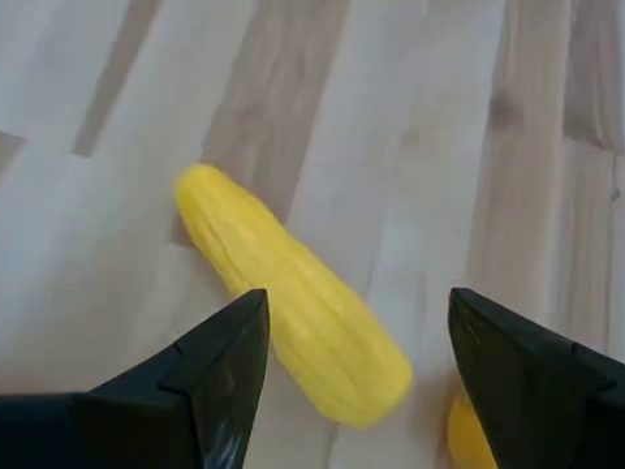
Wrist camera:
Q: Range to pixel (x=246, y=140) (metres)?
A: 0.200 m
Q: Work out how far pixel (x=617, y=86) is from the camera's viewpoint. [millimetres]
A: 244 mm
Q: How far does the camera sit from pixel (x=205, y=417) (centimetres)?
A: 6.4 cm
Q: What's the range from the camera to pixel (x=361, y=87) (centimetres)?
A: 21.7 cm
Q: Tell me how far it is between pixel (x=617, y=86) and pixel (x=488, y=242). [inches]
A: 5.4 in
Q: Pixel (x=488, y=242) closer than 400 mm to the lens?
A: yes
